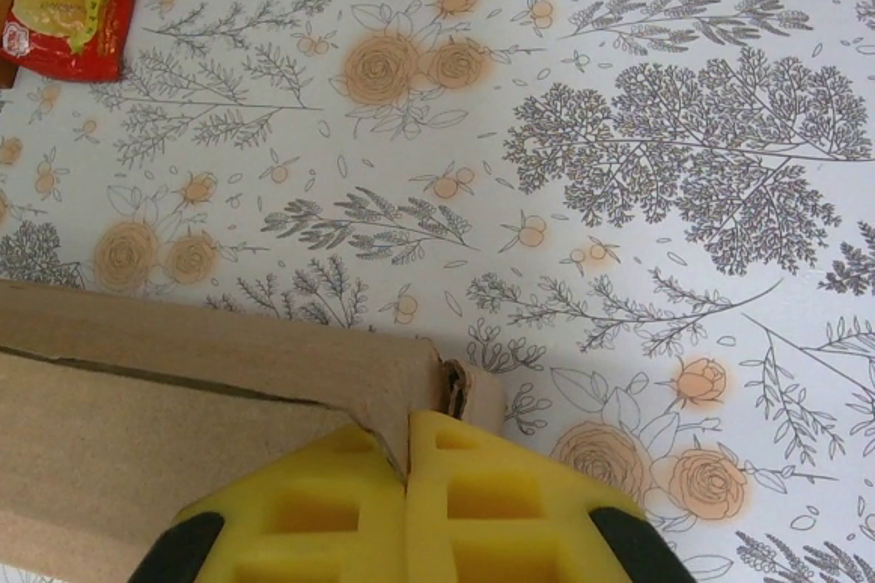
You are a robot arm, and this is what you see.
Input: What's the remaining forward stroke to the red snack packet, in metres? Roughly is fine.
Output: Looking down the gripper's axis, the fingertips are behind the red snack packet by 0.31 m.
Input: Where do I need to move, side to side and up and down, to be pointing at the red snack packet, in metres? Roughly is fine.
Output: You point straight at the red snack packet after moving 0.20 m to the left and 0.04 m up.
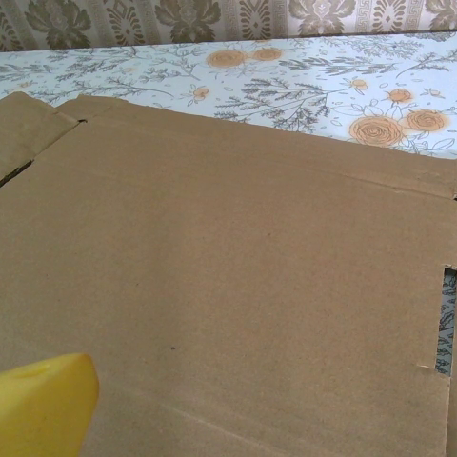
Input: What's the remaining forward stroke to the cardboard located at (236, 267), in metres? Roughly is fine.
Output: Looking down the gripper's axis, the fingertips are behind the cardboard located at (236, 267) by 0.10 m.
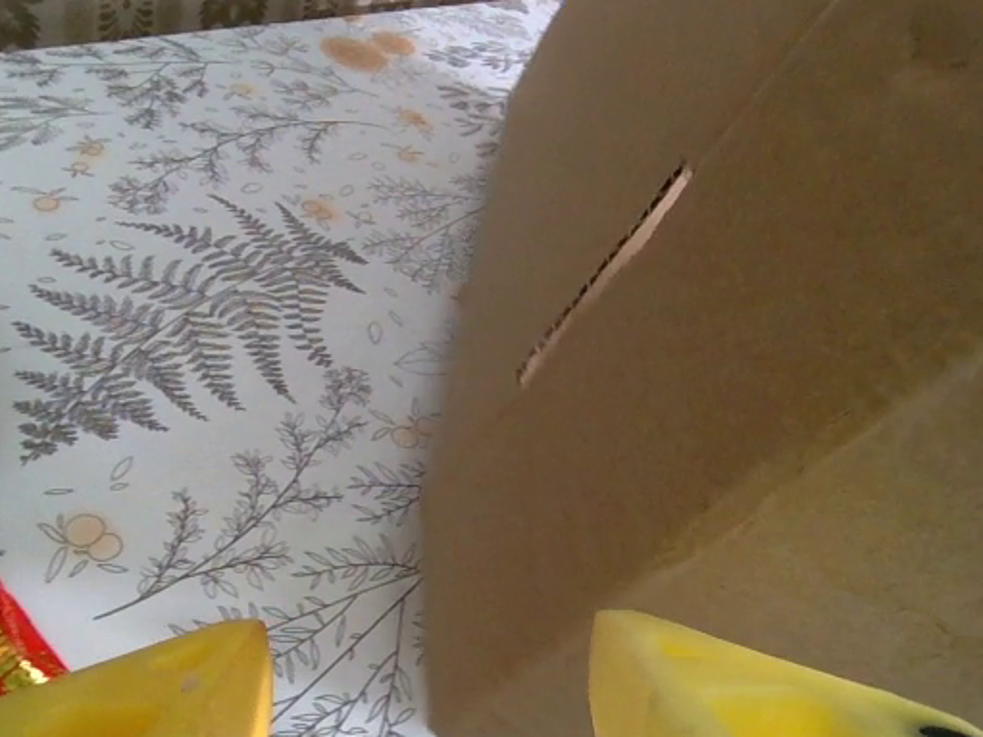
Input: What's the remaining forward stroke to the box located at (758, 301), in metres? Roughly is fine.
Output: Looking down the gripper's axis, the fingertips are behind the box located at (758, 301) by 0.04 m.
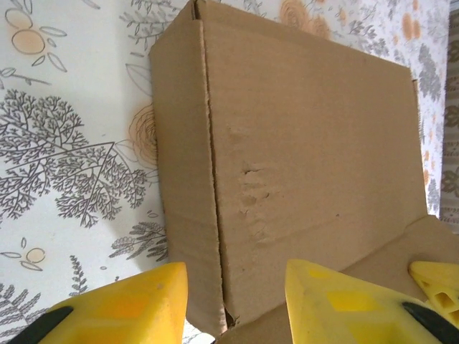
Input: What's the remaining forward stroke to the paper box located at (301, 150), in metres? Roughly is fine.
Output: Looking down the gripper's axis, the fingertips are behind the paper box by 0.09 m.
